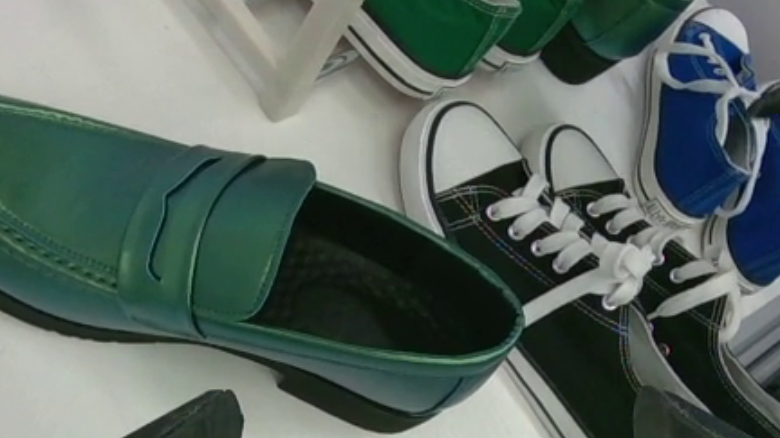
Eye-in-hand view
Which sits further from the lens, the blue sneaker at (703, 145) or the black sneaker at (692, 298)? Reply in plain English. The blue sneaker, by depth.
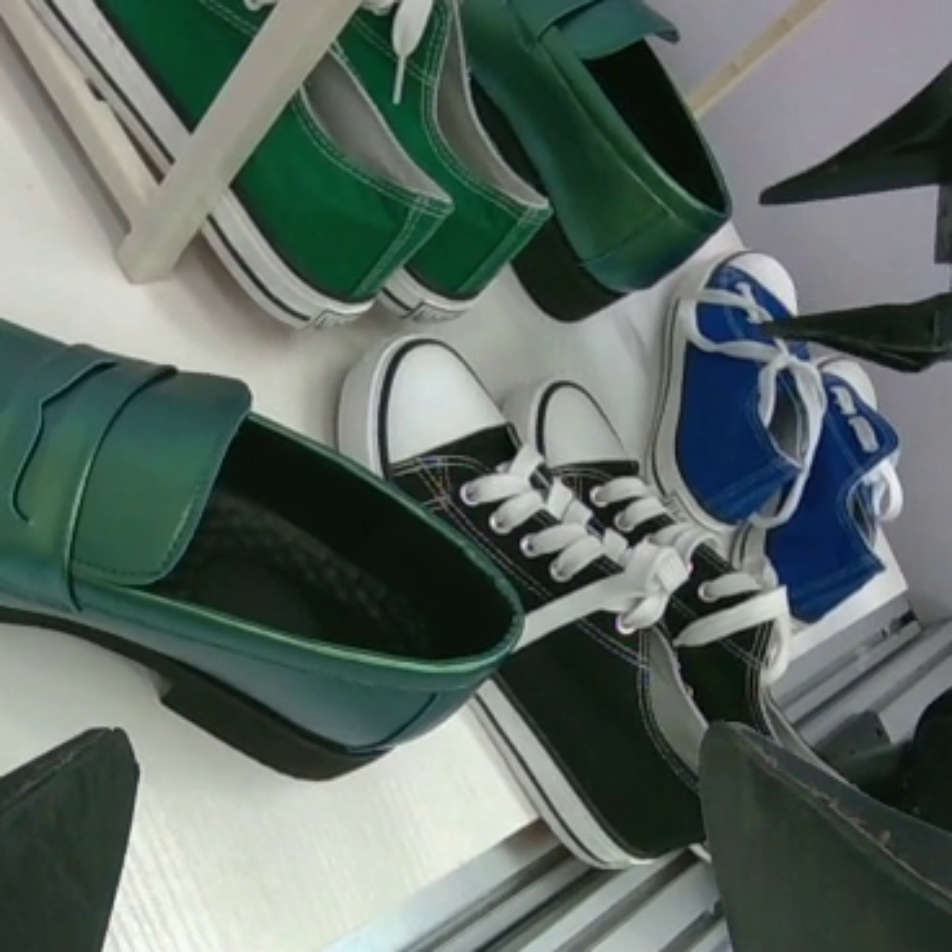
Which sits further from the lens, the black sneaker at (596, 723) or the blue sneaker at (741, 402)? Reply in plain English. The blue sneaker, by depth.
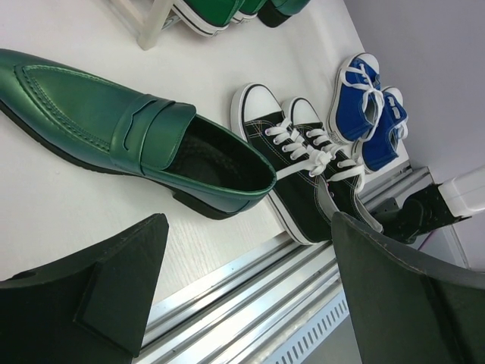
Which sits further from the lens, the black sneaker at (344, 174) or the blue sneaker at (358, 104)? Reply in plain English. The blue sneaker, by depth.
